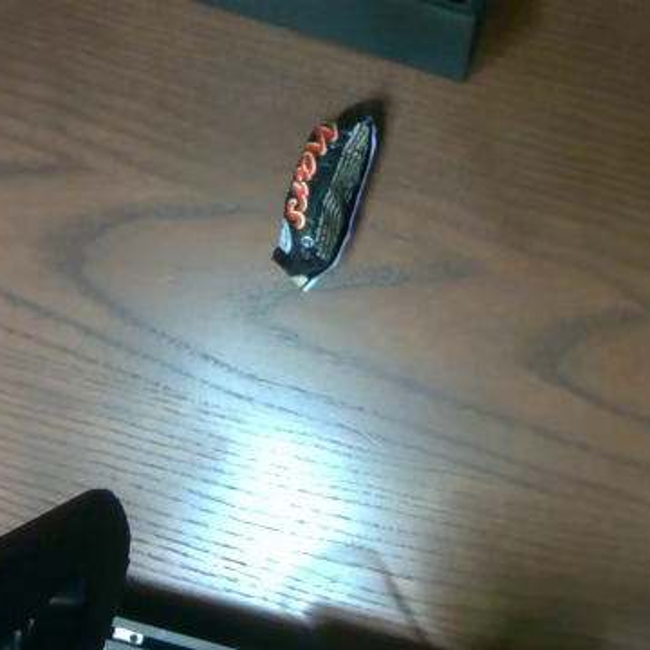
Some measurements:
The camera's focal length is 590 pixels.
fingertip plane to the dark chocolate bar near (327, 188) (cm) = 17.8
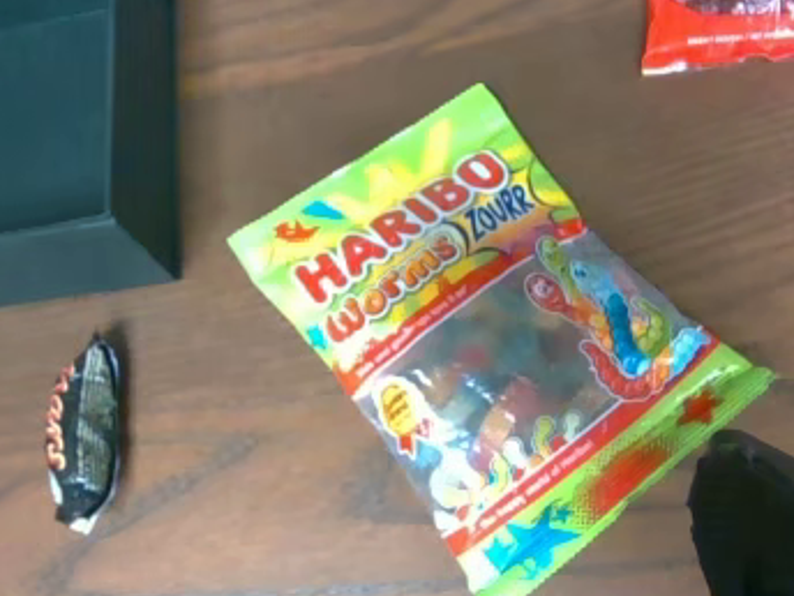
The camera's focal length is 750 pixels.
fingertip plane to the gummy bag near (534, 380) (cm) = 16.9
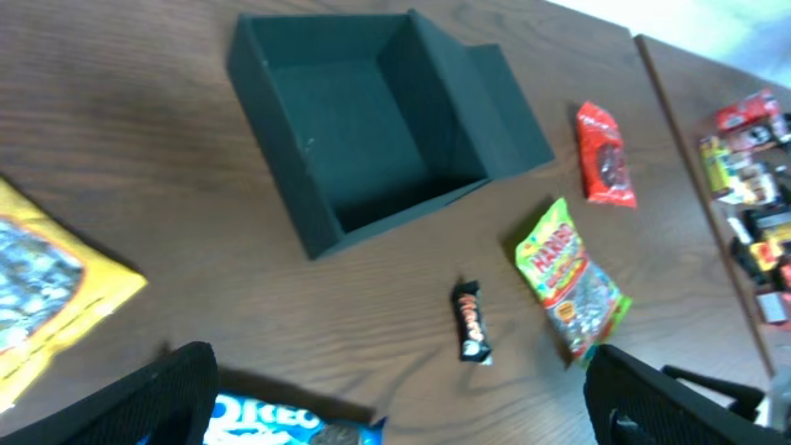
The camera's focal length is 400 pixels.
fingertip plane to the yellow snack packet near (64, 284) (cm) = 13.9
